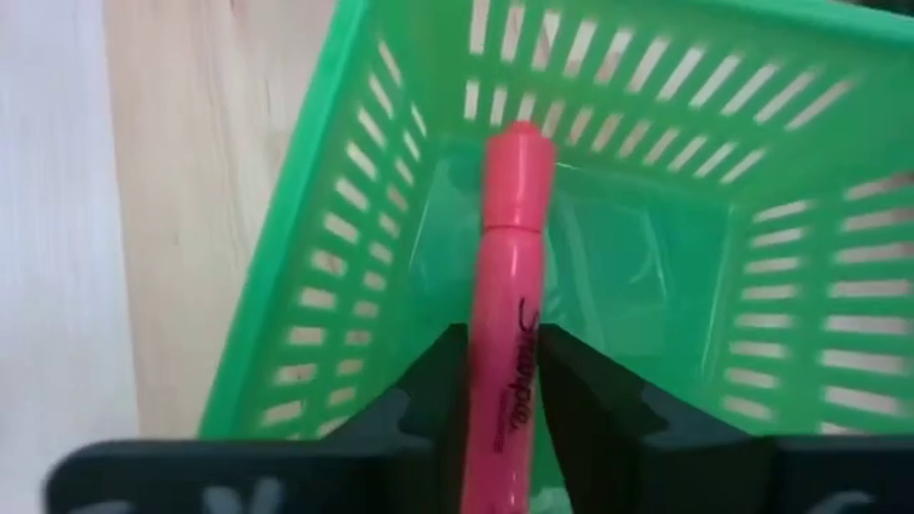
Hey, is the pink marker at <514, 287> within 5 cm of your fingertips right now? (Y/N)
Y
